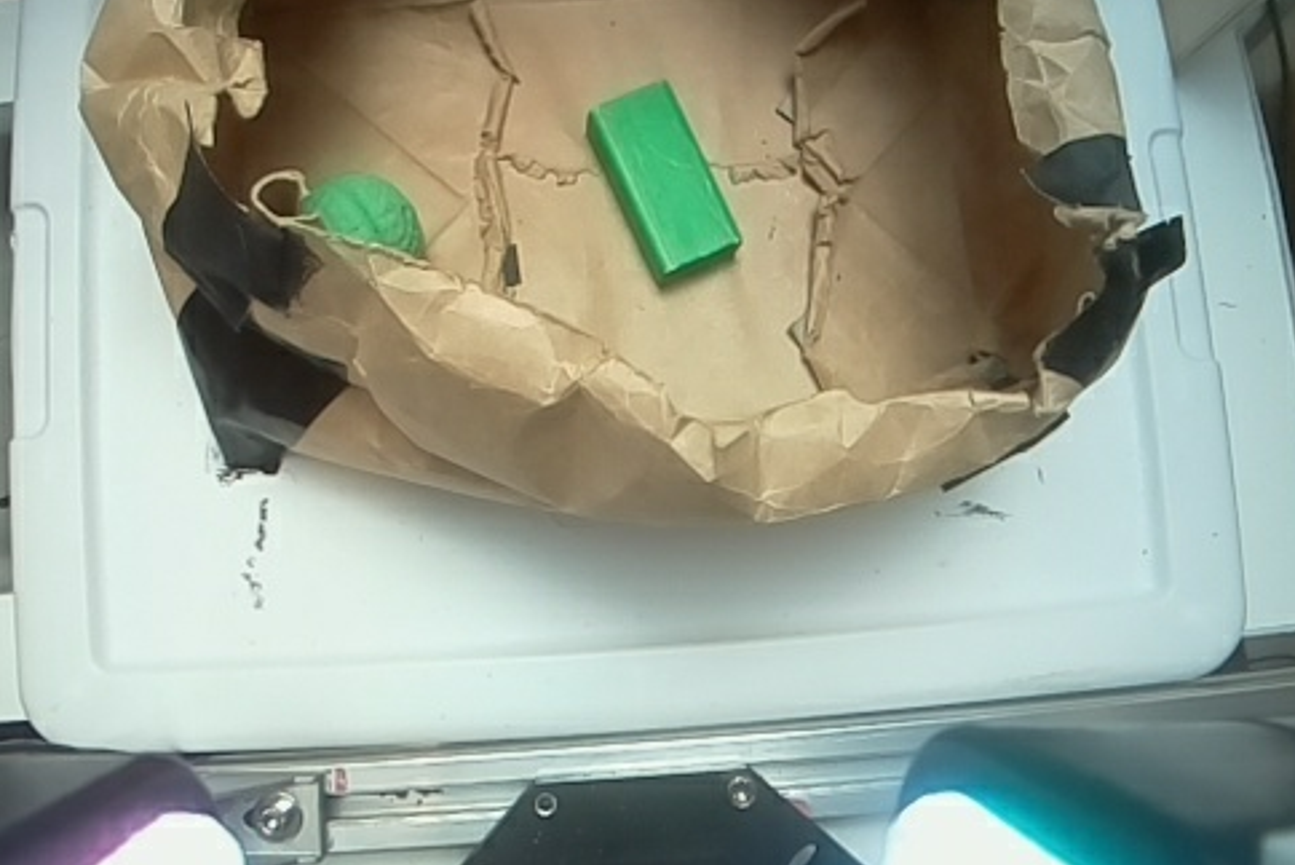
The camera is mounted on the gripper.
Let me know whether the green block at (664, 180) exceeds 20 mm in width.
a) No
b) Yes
b)
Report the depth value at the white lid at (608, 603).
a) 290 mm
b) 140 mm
a)
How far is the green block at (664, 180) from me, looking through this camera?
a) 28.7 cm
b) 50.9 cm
a)
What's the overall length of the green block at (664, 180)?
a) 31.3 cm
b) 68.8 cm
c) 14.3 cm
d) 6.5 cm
d)
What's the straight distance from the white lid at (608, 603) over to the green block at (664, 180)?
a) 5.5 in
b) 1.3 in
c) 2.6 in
a)
